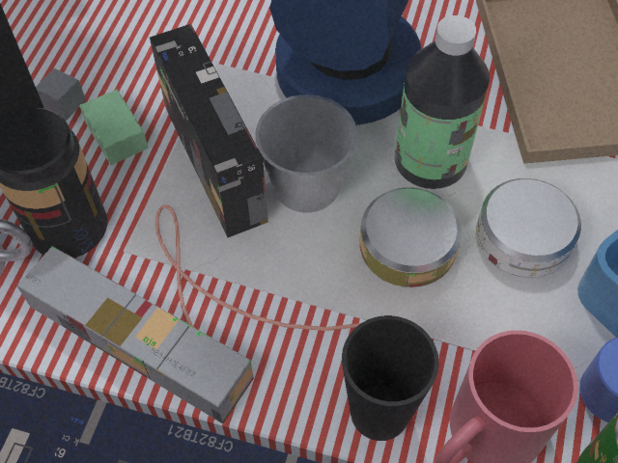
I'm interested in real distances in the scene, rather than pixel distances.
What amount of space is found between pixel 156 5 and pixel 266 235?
12.41 inches

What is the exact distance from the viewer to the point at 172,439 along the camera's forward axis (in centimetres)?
160.1

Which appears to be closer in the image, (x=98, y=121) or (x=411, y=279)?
(x=411, y=279)

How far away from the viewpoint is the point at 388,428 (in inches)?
24.38

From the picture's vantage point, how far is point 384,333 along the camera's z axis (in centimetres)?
60.9

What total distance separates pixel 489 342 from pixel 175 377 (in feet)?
0.771

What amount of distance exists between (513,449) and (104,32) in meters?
0.586

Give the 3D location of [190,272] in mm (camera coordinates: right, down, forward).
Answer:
(-103, 36, 735)

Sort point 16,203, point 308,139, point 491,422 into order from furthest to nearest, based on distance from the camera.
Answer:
1. point 308,139
2. point 16,203
3. point 491,422

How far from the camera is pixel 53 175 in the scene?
0.647 meters

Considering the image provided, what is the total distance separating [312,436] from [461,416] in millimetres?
118

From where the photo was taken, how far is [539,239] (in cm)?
70.8

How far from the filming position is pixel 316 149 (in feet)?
2.564

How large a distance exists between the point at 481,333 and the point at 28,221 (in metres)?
0.382

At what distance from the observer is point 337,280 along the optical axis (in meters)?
0.729

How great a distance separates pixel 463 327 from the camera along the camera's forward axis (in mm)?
705

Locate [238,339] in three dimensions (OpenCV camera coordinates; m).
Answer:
(-0.059, 0.089, 0.702)

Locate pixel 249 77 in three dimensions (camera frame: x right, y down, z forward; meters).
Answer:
(-0.060, -0.155, 0.850)

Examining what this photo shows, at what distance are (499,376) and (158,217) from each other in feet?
1.070

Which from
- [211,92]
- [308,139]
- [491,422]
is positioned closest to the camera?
[491,422]

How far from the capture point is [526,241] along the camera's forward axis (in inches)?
27.85
